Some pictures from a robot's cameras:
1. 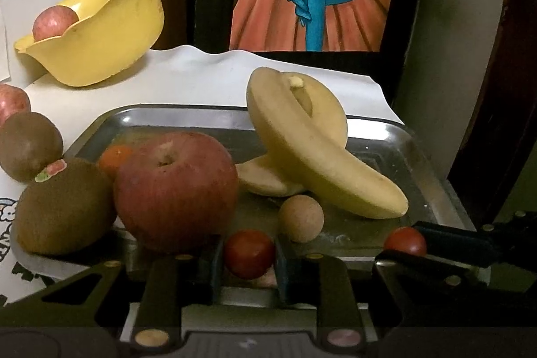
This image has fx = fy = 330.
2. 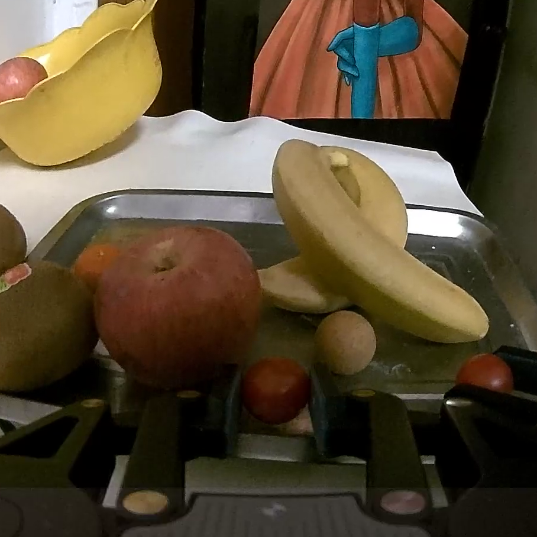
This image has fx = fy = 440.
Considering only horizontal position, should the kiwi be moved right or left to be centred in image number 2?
right
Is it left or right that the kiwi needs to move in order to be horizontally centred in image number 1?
right
